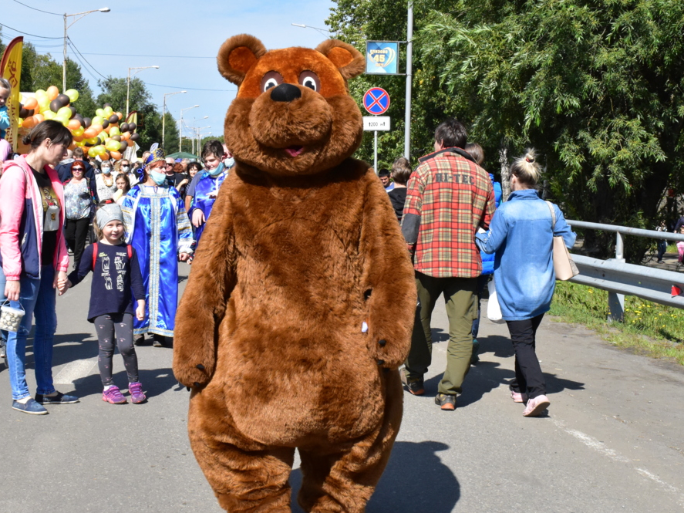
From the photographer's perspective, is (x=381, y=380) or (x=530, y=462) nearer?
(x=381, y=380)

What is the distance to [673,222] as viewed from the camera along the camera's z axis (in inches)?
658

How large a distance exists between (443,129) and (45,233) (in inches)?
118

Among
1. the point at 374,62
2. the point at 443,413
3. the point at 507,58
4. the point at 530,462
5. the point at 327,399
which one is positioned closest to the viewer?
the point at 327,399

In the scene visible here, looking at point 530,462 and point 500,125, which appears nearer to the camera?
point 530,462

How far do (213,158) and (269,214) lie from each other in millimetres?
5973

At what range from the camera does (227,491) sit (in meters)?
3.58

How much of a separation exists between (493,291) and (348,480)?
3486 mm

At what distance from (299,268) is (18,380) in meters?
3.37

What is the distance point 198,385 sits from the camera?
358cm

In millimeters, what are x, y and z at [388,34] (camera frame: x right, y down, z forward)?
(1934, -9320, 37586)

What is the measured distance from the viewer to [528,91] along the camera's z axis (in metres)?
14.1

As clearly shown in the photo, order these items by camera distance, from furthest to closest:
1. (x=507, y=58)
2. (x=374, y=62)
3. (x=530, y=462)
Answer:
(x=374, y=62), (x=507, y=58), (x=530, y=462)

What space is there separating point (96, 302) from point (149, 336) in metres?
2.83

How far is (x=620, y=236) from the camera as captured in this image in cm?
1050

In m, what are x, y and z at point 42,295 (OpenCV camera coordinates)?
(-2.09, 0.27, 6.15)

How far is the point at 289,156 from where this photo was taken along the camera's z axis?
11.4 ft

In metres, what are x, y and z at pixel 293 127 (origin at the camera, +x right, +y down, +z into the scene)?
(-0.18, -0.49, 3.37)

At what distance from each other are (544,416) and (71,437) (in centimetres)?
323

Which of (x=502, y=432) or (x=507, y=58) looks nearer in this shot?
(x=502, y=432)

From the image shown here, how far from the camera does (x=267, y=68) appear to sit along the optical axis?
3680 mm

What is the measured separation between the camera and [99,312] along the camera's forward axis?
6.49 metres

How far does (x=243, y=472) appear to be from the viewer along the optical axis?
356cm
